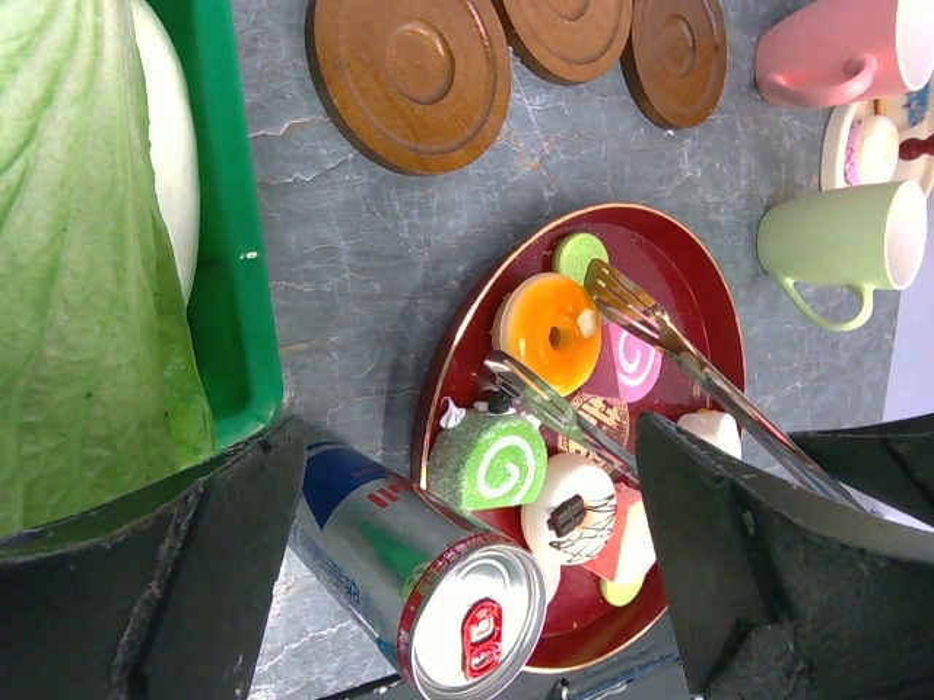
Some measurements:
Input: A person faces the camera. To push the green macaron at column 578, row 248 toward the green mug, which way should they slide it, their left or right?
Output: left
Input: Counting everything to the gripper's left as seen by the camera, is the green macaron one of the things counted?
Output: no
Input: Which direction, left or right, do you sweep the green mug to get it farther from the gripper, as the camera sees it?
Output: right
